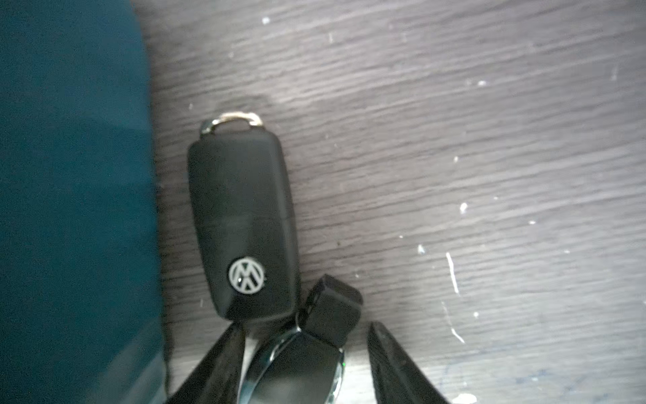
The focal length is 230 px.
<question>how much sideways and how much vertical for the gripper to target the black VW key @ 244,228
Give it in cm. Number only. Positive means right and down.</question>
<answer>[-2, -5]</answer>
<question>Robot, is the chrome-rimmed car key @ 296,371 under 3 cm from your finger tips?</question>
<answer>yes</answer>
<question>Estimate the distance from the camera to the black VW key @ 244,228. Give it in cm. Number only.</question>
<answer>8</answer>
